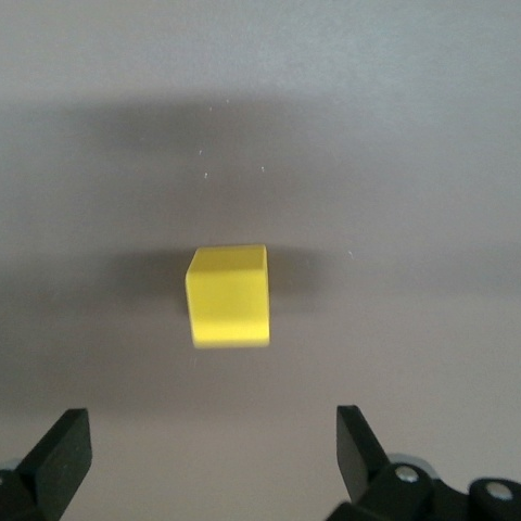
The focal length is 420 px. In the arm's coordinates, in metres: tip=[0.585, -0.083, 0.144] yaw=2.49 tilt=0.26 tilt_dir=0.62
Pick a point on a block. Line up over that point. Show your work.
Block: at (229, 296)
Where the gripper would land: (235, 295)
Offset right in the picture ≈ -0.004 m
Offset up in the picture ≈ -0.001 m
Picture right, in the arm's axes = (cos(yaw), sin(yaw)) = (cos(2.49), sin(2.49)) = (-0.795, 0.606)
Picture up, in the arm's axes = (-sin(yaw), cos(yaw)) = (-0.606, -0.795)
Move = offset right · picture right + offset up · picture up = -0.004 · (-0.795, 0.606) + (-0.001) · (-0.606, -0.795) = (0.004, -0.002) m
New position = tip + move = (0.585, -0.083) + (0.004, -0.002) = (0.589, -0.085) m
Distance to move = √(0.004² + (-0.002)²) = 0.004 m
Lined up before the move (within 0.02 m)? 0.004 < 0.02, so yes
